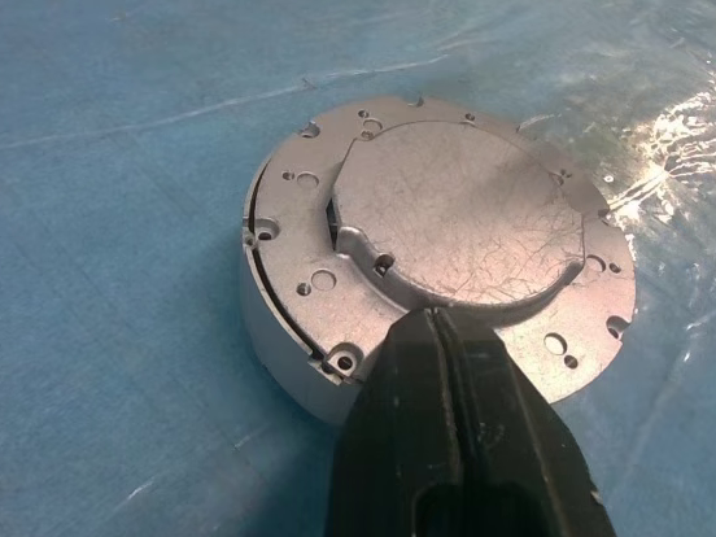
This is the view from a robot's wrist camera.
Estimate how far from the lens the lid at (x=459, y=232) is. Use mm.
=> Around 114 mm.
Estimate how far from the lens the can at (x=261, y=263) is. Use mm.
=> Around 110 mm.
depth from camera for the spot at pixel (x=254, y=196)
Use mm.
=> Around 121 mm.
